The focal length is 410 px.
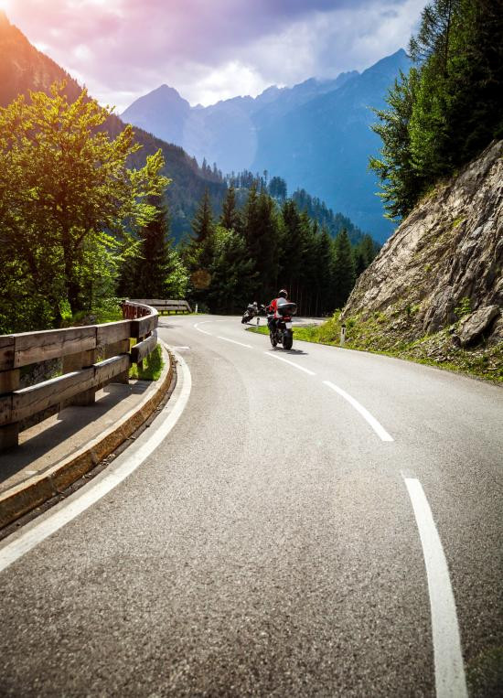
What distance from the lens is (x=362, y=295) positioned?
20.6 m

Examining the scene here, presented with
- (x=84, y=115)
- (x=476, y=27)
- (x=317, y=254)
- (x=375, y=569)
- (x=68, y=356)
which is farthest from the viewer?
(x=317, y=254)

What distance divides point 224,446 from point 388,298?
15139 mm

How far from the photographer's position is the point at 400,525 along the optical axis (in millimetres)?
3152

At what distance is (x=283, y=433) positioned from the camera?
534 cm

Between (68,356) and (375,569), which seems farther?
(68,356)

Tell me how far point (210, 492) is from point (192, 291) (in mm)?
44556

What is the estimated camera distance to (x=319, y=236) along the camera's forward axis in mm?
67500

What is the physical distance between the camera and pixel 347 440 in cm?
510

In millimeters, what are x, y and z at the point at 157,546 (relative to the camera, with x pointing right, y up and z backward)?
(-636, -1340, -2768)

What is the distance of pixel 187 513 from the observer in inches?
127

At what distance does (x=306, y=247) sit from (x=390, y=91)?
36331mm

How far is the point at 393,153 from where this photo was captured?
81.3ft

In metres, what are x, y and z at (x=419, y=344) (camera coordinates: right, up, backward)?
(5.79, 0.16, -14.09)

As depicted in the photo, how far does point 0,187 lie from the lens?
1484cm

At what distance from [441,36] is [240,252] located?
26791 mm

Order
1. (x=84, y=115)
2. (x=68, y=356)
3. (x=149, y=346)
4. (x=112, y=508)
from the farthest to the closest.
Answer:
(x=84, y=115), (x=149, y=346), (x=68, y=356), (x=112, y=508)

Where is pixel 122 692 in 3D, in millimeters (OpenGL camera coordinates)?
(-540, -1431, -1703)

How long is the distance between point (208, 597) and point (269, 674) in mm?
577

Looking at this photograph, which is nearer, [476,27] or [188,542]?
[188,542]

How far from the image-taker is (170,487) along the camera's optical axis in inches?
145

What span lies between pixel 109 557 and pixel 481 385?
29.8 feet

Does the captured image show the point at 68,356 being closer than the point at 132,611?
No
